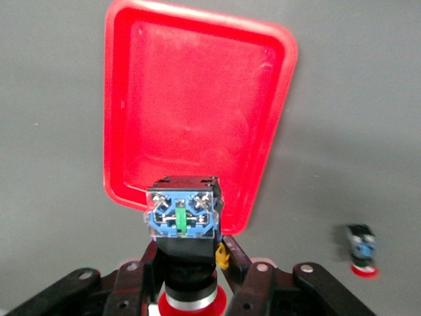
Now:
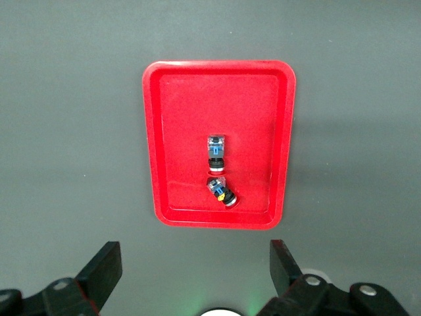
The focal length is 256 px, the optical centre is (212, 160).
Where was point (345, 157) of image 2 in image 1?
[341, 175]
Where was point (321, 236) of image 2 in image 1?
[292, 261]
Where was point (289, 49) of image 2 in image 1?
[299, 16]
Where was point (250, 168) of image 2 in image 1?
[222, 160]
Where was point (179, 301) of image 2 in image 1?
hidden
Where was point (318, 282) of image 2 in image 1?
on the gripper
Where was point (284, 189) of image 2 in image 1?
[258, 195]
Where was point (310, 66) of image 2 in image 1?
[322, 44]
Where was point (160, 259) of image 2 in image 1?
[107, 239]
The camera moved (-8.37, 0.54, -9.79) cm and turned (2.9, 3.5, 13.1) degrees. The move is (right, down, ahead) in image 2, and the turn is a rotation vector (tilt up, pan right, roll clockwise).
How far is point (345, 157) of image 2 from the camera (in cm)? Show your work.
Same point in image 1: (341, 175)
Lens distortion: small
With the camera's turn undone = (341, 175) rotated by (-2.9, -3.5, -13.1) degrees = (324, 160)
Shift in x = 324 − 345 = -21 px
Pixels from centre = 324 − 212 = 112 px
Depth = (focal length × move right − pixels from centre × move ahead) / shift = (256 × (-8.37) − 112 × (-9.79)) / (-21) = (-2142.72 − (-1096.48)) / (-21) = -1046.24 / (-21) = 49.8 cm
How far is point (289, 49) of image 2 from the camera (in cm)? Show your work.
Same point in image 1: (299, 16)
Lens distortion: small
With the camera's turn undone = (299, 16) rotated by (-2.9, -3.5, -13.1) degrees = (248, 21)
Shift in x = 248 − 289 = -41 px
Pixels from centre = 248 − 212 = 36 px
Depth = (focal length × move right − pixels from centre × move ahead) / shift = (256 × (-8.37) − 36 × (-9.79)) / (-41) = (-2142.72 − (-352.44)) / (-41) = -1790.28 / (-41) = 43.7 cm
